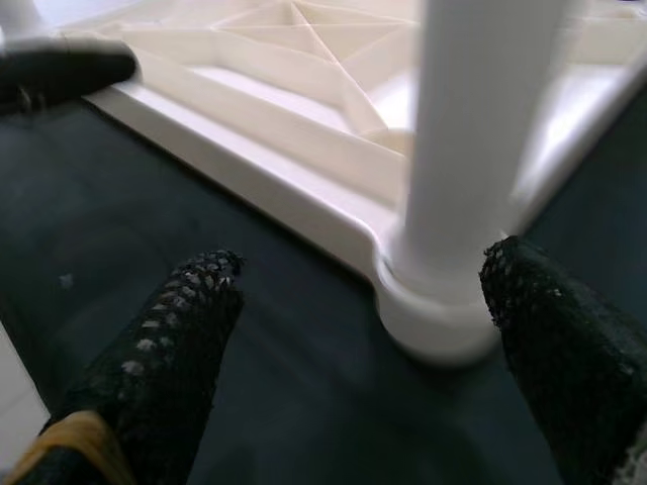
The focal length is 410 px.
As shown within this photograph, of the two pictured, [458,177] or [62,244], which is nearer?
[458,177]

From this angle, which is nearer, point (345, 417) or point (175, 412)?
point (175, 412)

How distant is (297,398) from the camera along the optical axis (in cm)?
16.5

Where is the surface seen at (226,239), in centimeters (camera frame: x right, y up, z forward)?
(-5.4, -0.1, 23.1)

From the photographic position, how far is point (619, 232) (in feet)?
0.670

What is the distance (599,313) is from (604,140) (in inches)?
9.79

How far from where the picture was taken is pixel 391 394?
0.529 ft

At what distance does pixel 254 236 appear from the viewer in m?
0.230

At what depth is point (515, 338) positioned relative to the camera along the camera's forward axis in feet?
0.272

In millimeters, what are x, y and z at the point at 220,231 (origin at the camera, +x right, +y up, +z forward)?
(-59, 4, 237)

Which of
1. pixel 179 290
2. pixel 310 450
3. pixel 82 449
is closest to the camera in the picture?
pixel 82 449

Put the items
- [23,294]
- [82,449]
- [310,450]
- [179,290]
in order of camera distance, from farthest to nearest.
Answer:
[23,294] > [310,450] > [179,290] > [82,449]

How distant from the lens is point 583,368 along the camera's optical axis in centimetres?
6.3

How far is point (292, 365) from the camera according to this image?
0.176m

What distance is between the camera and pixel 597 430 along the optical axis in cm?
6.1

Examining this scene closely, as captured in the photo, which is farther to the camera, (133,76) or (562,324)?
(133,76)

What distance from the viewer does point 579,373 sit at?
6.4cm

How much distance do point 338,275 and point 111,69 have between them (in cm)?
13.9

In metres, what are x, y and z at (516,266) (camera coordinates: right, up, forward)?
(0.040, -0.006, 0.085)

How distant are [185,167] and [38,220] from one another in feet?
0.319

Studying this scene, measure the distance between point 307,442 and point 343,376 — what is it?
0.095 feet

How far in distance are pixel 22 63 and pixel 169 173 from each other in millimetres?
123

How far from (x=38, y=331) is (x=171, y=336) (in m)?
0.182
